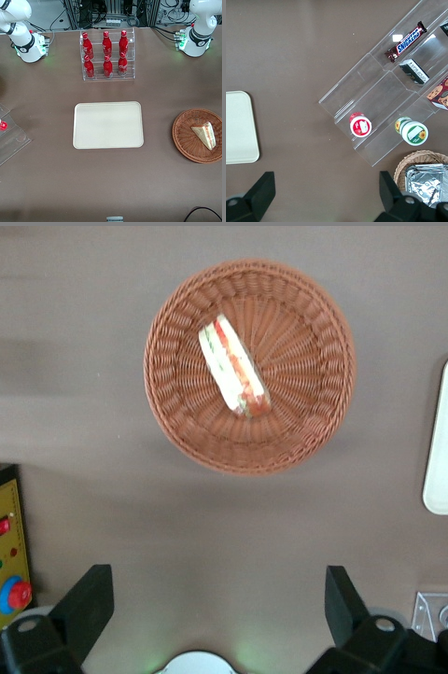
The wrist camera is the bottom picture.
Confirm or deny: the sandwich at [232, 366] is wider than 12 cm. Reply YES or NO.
NO
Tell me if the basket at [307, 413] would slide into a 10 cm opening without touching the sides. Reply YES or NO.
NO
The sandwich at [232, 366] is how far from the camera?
45.7 cm
